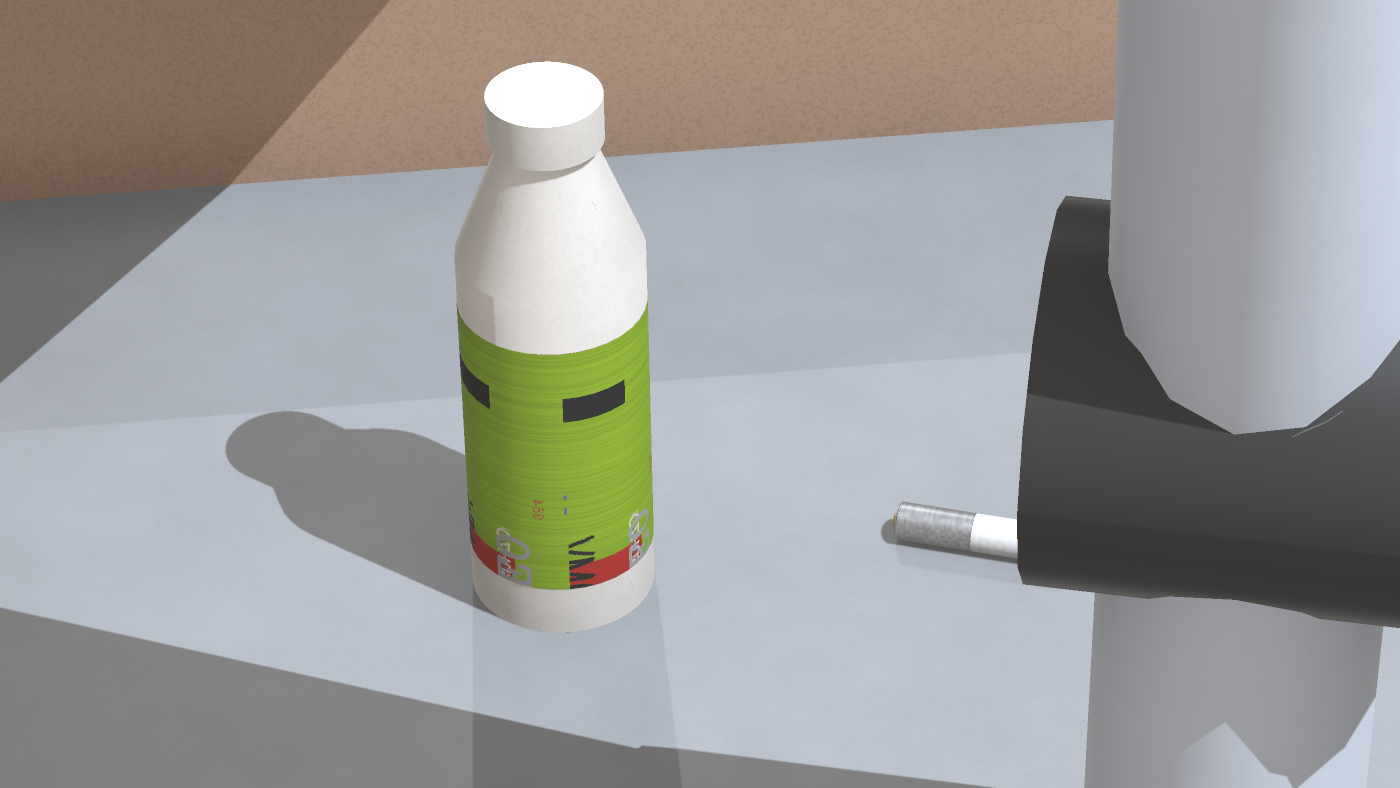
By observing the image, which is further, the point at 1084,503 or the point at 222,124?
the point at 222,124

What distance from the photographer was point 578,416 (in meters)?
1.137

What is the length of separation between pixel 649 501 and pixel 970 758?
0.113 m

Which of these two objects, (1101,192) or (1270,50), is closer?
(1270,50)

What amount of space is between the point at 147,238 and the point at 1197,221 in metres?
0.534

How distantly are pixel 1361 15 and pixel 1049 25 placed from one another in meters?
0.528

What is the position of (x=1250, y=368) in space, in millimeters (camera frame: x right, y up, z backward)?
(110, 5, -885)

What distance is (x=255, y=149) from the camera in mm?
1343

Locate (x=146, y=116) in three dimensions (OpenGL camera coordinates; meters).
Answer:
(-0.167, 0.084, -1.331)

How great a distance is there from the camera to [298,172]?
1.349 m

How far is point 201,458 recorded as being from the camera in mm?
1242

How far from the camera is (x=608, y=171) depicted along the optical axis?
1.119m

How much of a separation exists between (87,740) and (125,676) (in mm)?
26

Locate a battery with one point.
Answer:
(956, 529)

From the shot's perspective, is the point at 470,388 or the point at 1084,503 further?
the point at 470,388

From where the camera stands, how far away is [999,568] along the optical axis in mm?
1199

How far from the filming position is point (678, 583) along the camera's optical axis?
119.6 cm

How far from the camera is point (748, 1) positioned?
1.330 metres
